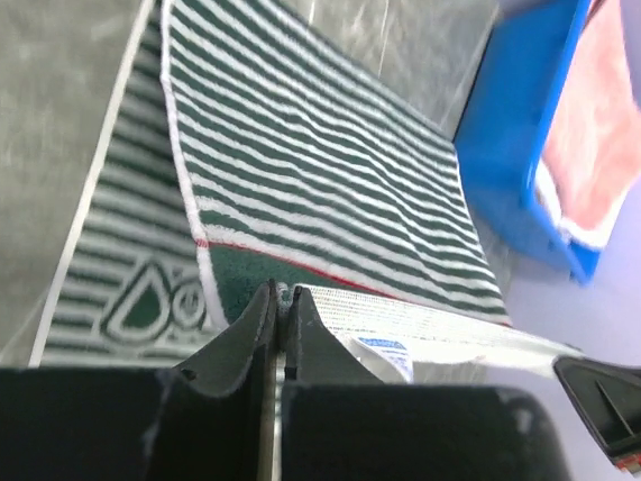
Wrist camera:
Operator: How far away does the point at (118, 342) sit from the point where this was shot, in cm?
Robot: Depth: 31.4 centimeters.
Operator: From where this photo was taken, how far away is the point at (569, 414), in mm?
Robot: Depth: 747 millimeters.
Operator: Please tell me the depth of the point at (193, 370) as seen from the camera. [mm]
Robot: It's 76 millimeters away.
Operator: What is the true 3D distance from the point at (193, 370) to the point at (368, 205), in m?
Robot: approx 0.375 meters
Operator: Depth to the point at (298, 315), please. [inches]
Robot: Close to 4.5 inches.
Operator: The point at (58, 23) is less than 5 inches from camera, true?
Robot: no
